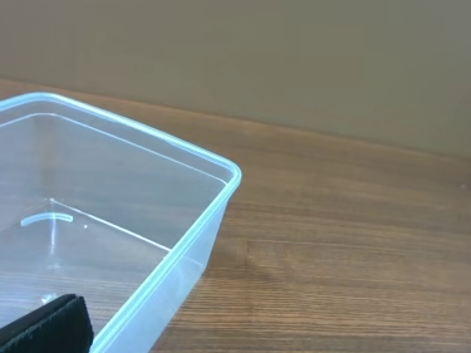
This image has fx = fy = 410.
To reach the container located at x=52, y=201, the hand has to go left.
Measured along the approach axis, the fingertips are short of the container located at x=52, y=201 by 242 mm.
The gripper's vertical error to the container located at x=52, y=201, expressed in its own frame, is 112 mm down.
